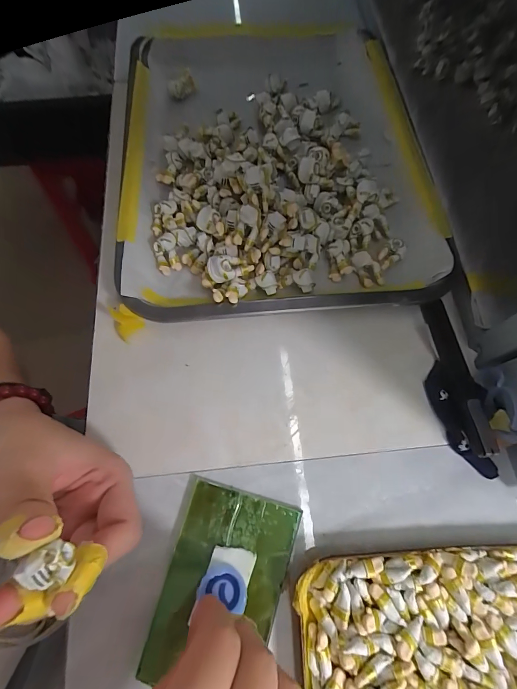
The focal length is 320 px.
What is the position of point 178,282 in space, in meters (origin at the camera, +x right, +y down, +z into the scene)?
(-0.064, -0.050, 0.257)

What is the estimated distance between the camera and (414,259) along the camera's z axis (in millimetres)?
258

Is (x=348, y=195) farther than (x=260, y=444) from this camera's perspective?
Yes

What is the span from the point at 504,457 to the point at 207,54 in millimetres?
460

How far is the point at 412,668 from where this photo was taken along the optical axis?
0.16 metres

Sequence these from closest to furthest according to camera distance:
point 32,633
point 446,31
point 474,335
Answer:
point 474,335 → point 32,633 → point 446,31

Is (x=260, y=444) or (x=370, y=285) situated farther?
(x=370, y=285)

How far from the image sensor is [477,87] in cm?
31.8

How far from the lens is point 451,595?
176 millimetres

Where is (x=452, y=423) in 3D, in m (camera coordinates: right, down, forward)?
(0.134, 0.054, 0.220)

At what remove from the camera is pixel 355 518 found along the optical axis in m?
0.20

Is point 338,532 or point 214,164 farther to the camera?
point 214,164

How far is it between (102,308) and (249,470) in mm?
165

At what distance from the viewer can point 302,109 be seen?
0.31 m

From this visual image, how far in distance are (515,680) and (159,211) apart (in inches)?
14.66

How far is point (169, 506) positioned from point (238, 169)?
0.809 feet

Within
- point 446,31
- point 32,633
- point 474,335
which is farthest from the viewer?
point 446,31

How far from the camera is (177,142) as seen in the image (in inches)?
11.32

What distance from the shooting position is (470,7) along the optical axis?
0.37 metres

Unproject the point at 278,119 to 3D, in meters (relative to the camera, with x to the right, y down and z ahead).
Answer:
(0.019, -0.214, 0.304)

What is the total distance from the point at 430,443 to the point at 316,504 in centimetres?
8.9

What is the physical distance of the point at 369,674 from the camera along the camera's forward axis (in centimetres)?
15.9

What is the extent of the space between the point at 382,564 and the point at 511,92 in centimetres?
41.6
